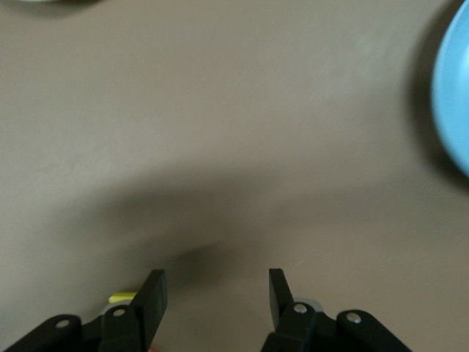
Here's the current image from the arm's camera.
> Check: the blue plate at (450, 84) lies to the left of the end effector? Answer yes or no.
No.
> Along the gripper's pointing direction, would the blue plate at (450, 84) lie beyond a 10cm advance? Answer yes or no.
No.
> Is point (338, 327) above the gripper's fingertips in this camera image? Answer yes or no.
No.
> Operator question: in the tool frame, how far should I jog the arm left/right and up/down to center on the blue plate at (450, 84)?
18.2cm to the right and 12.6cm up.
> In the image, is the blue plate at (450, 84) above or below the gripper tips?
Above.
